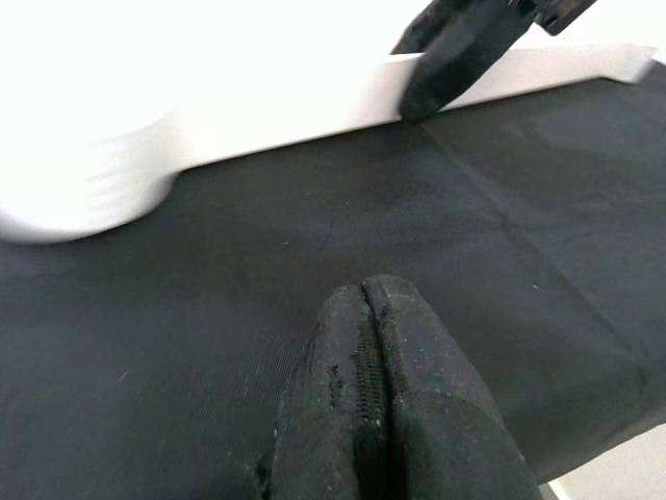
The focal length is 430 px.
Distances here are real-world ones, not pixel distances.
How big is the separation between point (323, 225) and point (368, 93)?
0.246 feet

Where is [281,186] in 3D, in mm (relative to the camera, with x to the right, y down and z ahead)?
(-26, -29, 201)

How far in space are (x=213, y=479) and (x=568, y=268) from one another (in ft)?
0.582

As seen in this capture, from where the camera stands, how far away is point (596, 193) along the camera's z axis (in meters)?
0.242

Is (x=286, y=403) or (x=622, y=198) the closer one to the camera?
(x=286, y=403)

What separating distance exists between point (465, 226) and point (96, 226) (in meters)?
0.163

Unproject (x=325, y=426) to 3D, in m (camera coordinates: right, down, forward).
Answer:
(-0.001, 0.023, 0.054)

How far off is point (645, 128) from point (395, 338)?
0.324 m

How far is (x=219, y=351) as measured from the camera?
5.83 inches

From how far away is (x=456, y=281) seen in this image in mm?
186

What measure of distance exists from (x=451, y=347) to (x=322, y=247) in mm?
122

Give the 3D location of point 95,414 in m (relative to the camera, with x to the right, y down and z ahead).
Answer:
(-0.074, 0.051, 0.129)

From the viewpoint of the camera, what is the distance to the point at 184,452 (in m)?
0.127

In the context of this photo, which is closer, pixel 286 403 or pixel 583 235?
pixel 286 403

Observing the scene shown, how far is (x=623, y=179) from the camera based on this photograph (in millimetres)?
255

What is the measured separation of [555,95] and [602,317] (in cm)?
18.0

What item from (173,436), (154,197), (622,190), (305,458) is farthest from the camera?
(622,190)

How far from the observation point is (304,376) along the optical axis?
62mm

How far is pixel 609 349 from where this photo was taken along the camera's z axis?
0.178 m

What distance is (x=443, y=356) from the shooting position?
0.063 meters

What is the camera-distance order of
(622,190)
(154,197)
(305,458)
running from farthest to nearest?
(622,190), (154,197), (305,458)

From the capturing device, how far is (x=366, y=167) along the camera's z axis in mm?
220
